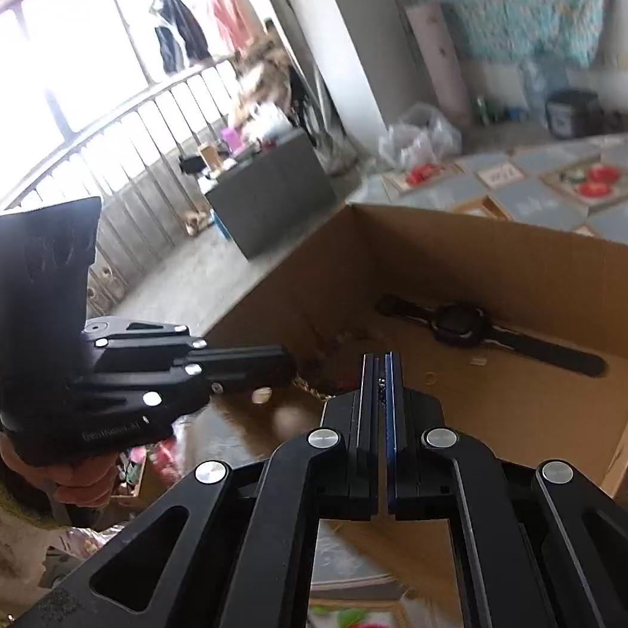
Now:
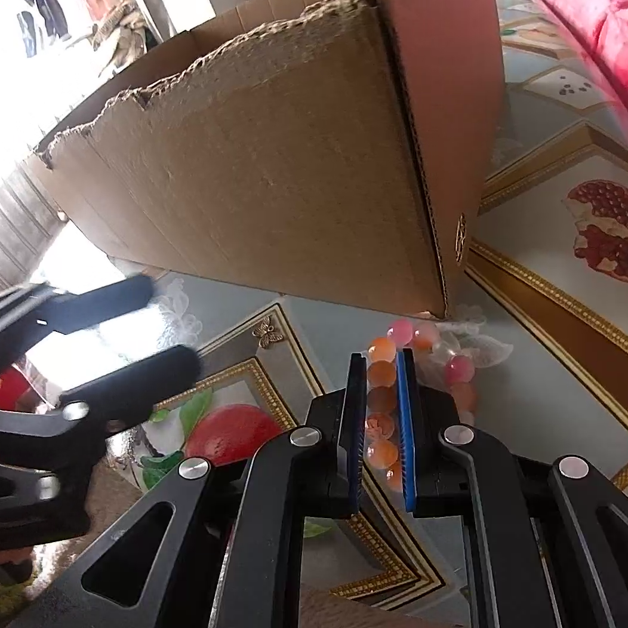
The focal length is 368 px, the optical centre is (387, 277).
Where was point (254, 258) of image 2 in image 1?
[415, 566]
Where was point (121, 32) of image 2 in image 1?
[265, 67]
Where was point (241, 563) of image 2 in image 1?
on the gripper
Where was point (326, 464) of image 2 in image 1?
on the gripper
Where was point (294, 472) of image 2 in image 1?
on the gripper
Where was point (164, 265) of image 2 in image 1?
hidden
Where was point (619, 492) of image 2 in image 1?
on the gripper
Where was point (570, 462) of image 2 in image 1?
on the gripper
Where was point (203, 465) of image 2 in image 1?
on the gripper
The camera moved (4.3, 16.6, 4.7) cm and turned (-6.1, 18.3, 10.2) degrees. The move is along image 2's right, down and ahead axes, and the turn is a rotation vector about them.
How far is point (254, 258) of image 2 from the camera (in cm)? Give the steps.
Same point in image 1: (415, 566)
Lens distortion: too large to triangulate
Depth by eye: about 14.6 cm
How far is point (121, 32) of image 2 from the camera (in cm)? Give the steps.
Same point in image 1: (265, 67)
Lens distortion: too large to triangulate
Depth by eye: about 129.8 cm
